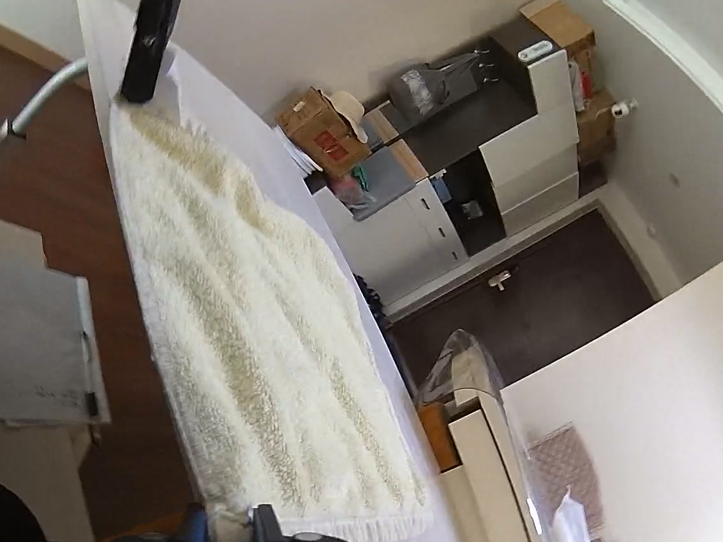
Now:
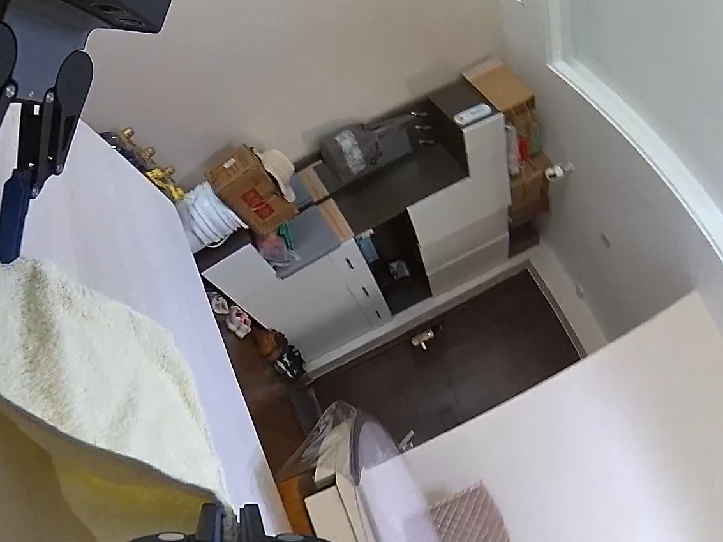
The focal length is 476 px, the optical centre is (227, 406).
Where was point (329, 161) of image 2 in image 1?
[397, 101]
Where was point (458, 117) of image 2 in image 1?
[522, 54]
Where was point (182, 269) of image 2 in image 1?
[298, 191]
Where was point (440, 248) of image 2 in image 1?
[513, 187]
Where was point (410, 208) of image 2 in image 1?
[482, 147]
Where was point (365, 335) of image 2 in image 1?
[443, 277]
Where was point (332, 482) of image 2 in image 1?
[475, 406]
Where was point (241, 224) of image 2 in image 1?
[316, 167]
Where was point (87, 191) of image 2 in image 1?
[209, 111]
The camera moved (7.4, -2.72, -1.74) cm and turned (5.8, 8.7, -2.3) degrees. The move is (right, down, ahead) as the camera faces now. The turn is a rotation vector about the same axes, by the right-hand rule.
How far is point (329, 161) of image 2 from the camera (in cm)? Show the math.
Same point in image 1: (397, 101)
Lens distortion: too large to triangulate
Estimated depth ≈ 221.9 cm
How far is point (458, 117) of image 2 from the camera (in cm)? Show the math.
Same point in image 1: (522, 54)
Lens distortion: too large to triangulate
Estimated depth ≈ 184.5 cm
